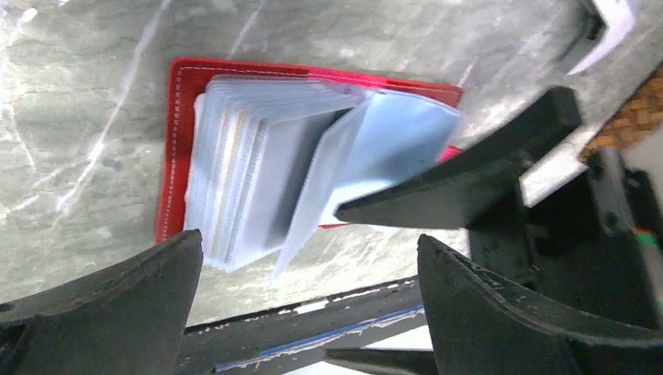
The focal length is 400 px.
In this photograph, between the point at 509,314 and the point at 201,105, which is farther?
the point at 201,105

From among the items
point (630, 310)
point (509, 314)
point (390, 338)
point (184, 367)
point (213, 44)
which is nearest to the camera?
point (509, 314)

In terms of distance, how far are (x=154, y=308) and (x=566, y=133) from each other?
0.152m

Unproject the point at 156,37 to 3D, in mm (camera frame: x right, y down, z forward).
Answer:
(-62, -53, 139)

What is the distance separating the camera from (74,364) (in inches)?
2.85

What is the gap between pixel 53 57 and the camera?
0.128 metres

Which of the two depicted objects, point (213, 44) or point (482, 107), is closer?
point (213, 44)

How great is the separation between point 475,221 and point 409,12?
0.367 ft

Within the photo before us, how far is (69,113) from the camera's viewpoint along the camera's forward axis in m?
0.142

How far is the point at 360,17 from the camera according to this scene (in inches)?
6.76

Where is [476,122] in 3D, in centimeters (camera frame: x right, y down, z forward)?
(9.6, -4.3, 26.5)

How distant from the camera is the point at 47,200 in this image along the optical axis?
160mm

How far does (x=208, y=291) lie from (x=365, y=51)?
177mm

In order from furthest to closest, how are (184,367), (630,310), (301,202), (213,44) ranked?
(184,367) → (301,202) → (213,44) → (630,310)

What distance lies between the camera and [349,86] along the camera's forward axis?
7.46 inches

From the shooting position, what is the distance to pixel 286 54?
167 millimetres

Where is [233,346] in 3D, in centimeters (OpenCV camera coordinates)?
(-8.0, 13.1, 32.2)

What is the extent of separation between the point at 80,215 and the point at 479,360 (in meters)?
0.169

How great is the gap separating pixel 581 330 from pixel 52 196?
0.601 feet

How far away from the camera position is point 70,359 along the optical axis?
71 millimetres

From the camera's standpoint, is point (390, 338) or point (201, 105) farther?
point (390, 338)

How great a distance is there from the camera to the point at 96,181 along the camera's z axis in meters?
0.165

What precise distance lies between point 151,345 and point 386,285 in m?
0.299
